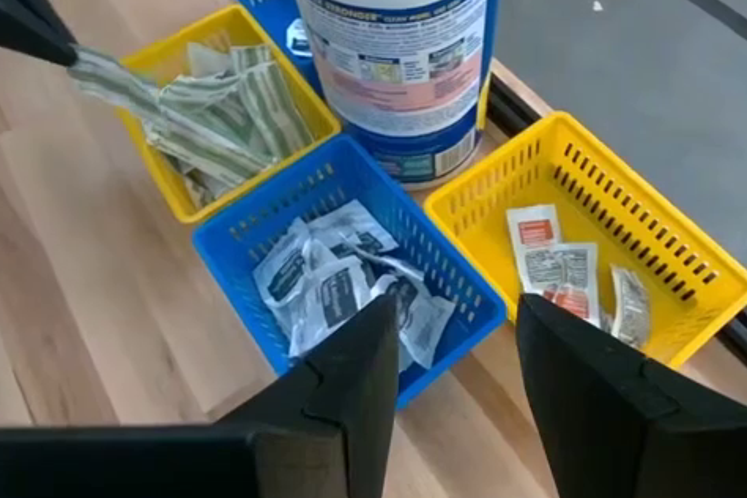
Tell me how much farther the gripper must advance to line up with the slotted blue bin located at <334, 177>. 9.0 inches
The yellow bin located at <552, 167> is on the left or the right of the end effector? Right
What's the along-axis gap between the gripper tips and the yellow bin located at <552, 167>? 9.6 inches
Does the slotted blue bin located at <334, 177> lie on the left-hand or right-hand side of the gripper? Left
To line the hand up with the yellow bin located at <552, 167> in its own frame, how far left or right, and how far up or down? Right by 3.3 inches / down by 1.2 inches
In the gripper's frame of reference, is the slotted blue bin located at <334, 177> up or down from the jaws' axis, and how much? Down by 1.3 inches
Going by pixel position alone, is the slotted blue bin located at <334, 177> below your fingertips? No
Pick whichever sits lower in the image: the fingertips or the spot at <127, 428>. The spot at <127, 428>
